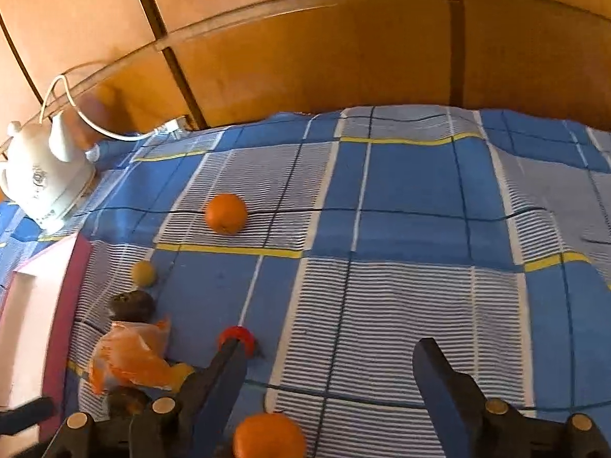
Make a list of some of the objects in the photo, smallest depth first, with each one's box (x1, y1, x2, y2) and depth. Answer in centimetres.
orange plastic bag: [89, 321, 193, 394], 17.7 cm
small yellow ball: [170, 363, 195, 392], 19.2 cm
red ball: [218, 326, 256, 359], 20.9 cm
small yellow ball: [130, 260, 156, 287], 26.2 cm
orange fruit: [205, 193, 247, 235], 27.0 cm

